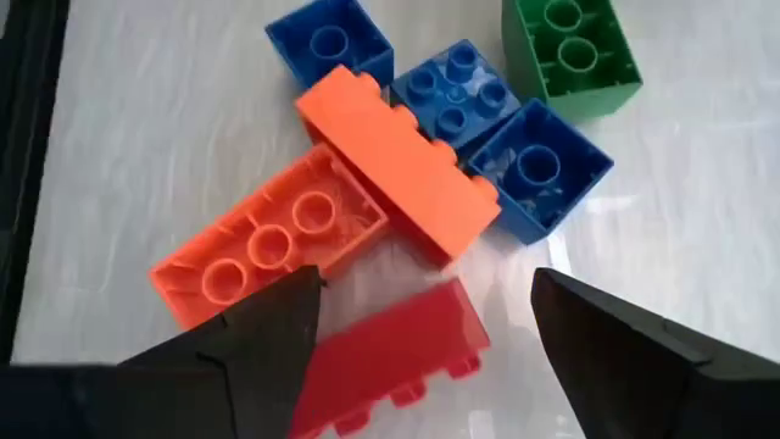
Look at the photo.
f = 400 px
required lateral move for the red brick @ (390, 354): left
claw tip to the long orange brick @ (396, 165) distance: 3.4cm
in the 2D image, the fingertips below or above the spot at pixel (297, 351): above
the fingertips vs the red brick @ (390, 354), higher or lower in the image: higher
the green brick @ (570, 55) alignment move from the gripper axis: right 4.9cm; up 6.0cm
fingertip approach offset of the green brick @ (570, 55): 4.4cm
